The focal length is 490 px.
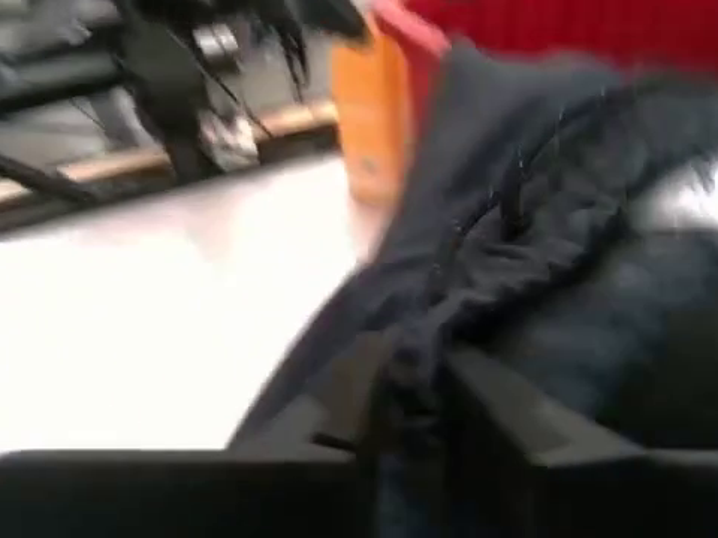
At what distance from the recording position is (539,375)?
106 millimetres

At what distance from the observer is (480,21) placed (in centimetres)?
44.1

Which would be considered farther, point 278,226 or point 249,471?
point 278,226

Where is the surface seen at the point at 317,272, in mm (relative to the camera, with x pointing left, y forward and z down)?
(41, 483, 4)

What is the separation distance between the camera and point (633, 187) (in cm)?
12.6

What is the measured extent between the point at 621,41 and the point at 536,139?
0.47 meters

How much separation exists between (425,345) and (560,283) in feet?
0.13

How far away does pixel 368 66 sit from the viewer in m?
0.45

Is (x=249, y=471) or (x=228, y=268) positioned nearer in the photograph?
(x=249, y=471)

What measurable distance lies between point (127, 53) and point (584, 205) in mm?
539

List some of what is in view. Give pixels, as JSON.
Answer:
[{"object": "dark garment", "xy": [419, 392]}]

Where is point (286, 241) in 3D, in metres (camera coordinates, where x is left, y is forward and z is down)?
(0.079, 0.528, -0.030)

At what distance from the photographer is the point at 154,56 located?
52.6 cm

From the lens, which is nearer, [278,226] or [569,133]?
[569,133]

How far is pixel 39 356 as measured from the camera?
43.8 cm

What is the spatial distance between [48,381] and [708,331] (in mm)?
469

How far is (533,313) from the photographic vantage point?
4.55 inches

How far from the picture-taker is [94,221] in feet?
1.96
